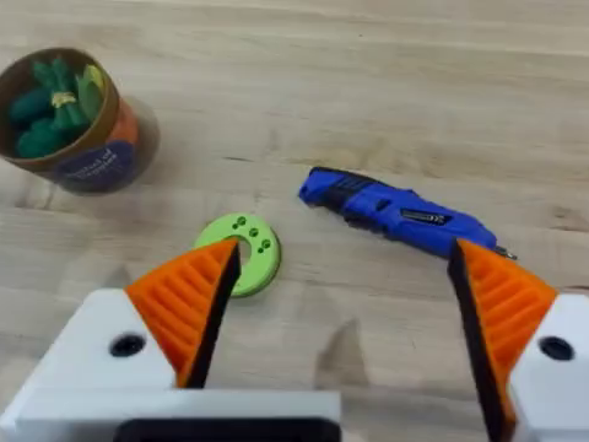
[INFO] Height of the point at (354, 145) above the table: 0.0 centimeters
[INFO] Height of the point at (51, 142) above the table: 6.9 centimeters
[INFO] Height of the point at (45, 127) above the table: 7.0 centimeters
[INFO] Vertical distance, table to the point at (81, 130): 7.2 centimeters
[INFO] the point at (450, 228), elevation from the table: 4.0 centimeters
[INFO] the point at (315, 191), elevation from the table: 2.7 centimeters
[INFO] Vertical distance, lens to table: 45.2 centimeters
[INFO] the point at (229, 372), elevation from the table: 0.0 centimeters
